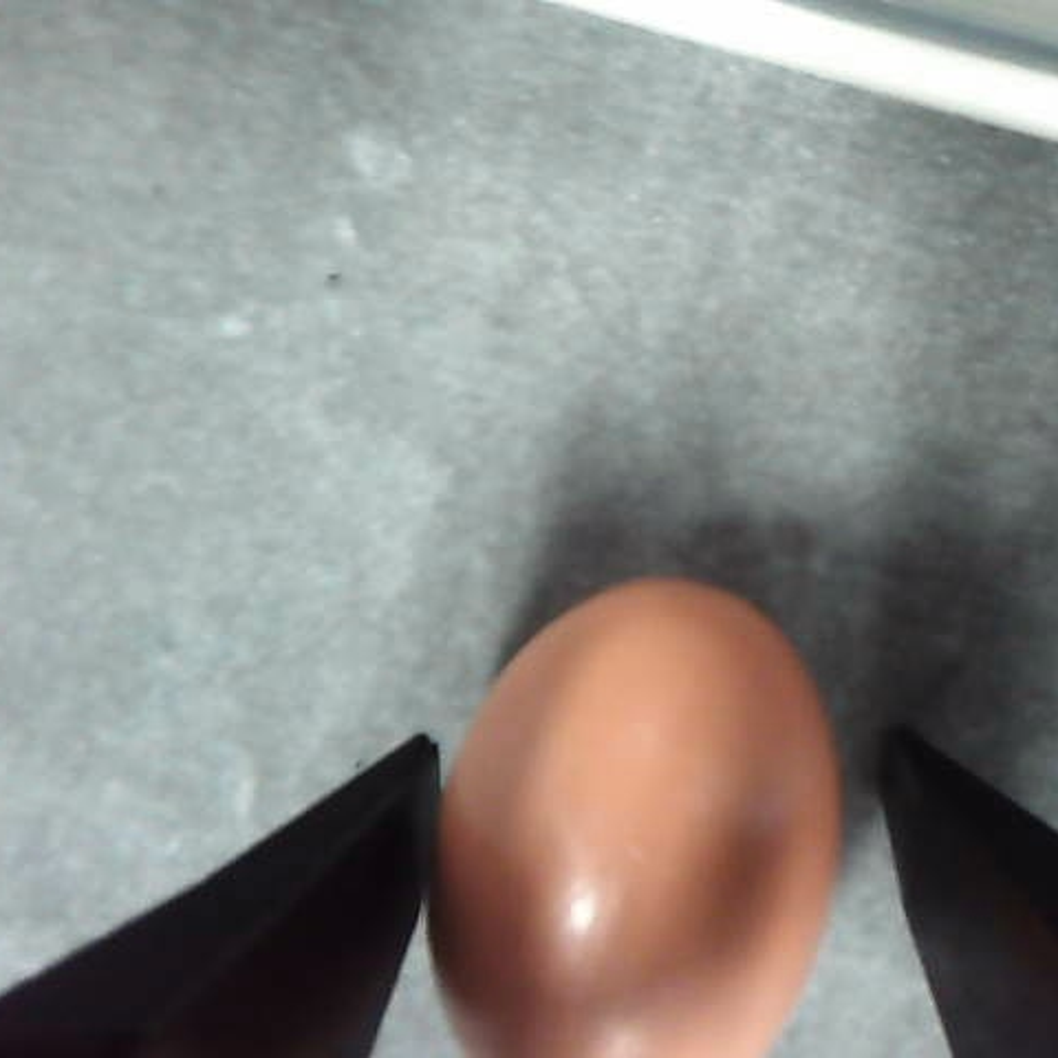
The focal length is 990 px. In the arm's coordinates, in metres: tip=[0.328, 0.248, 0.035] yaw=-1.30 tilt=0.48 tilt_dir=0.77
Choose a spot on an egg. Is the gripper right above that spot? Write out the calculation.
Egg: at (638, 832)
Where the gripper would land: (666, 764)
Error right in the image: about 0.004 m
Error up in the image: about 0.000 m
Image right, in the arm's axes = (cos(yaw), sin(yaw)) = (cos(-1.30), sin(-1.30)) = (0.267, -0.964)
Image up, in the arm's axes = (-sin(yaw), cos(yaw)) = (0.964, 0.267)
Move = error right * image right + error up * image up = 0.004 * (0.267, -0.964) + 0.000 * (0.964, 0.267) = (0.001, -0.004) m
Goal = tip + move = (0.328, 0.248) + (0.001, -0.004) = (0.329, 0.244) m
Distance to move = sqrt(0.001^2 + (-0.004)^2) = 0.004 m
Lined up (within 0.02 m)? 0.004 < 0.02, so yes
